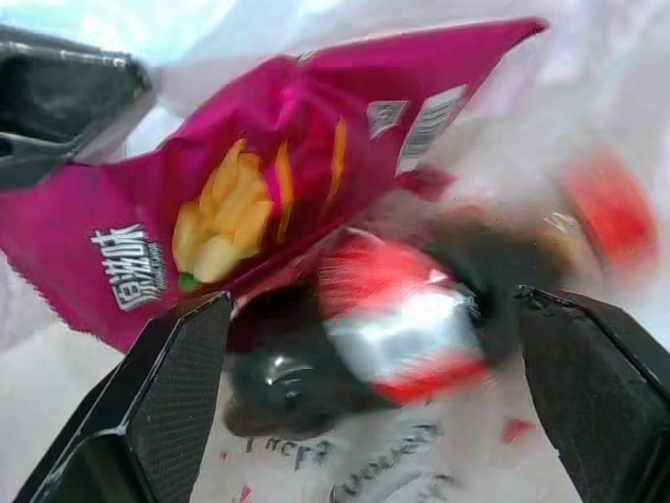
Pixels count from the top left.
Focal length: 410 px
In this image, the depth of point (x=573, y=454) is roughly 7.6cm.
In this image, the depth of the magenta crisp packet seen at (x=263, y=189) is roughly 11.0cm.
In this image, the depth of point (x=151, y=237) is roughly 10.5cm.
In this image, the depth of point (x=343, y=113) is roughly 11.5cm.
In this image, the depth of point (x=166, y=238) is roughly 10.7cm.
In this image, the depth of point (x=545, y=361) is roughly 8.5cm.
